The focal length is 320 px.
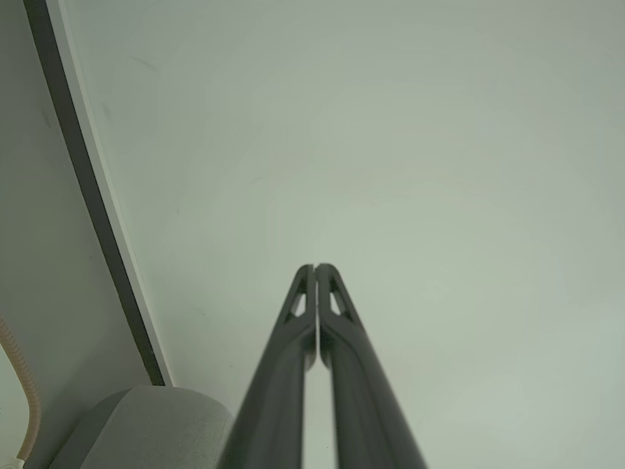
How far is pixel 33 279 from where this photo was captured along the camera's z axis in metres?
0.54

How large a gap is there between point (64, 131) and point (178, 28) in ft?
0.98

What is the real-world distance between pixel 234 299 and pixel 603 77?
84.5 centimetres

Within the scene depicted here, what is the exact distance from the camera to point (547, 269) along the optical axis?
69.2 cm

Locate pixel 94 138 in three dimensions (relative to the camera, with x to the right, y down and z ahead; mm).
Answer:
(-419, -185, 601)

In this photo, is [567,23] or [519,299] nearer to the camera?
[567,23]

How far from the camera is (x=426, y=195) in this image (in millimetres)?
640

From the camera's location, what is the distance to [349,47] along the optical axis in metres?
0.54

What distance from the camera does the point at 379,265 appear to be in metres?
0.71

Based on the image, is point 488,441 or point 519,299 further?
point 488,441

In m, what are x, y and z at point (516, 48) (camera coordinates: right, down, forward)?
(0.336, -0.307, 0.522)

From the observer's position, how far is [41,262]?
1.809 ft

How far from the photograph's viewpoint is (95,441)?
56.2 centimetres

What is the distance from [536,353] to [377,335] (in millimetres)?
424

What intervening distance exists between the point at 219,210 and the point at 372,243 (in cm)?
33.5

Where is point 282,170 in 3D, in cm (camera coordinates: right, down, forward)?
(-5.9, -12.4, 62.9)

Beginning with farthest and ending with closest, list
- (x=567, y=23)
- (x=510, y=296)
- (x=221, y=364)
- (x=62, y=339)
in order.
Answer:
(x=221, y=364)
(x=510, y=296)
(x=62, y=339)
(x=567, y=23)

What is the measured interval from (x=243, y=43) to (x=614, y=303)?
97.4cm

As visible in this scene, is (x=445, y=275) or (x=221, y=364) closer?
(x=445, y=275)

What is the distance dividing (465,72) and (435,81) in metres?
0.05

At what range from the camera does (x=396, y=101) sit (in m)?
0.57

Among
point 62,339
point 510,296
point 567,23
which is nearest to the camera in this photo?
point 567,23

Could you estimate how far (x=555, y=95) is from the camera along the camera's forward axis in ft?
1.80
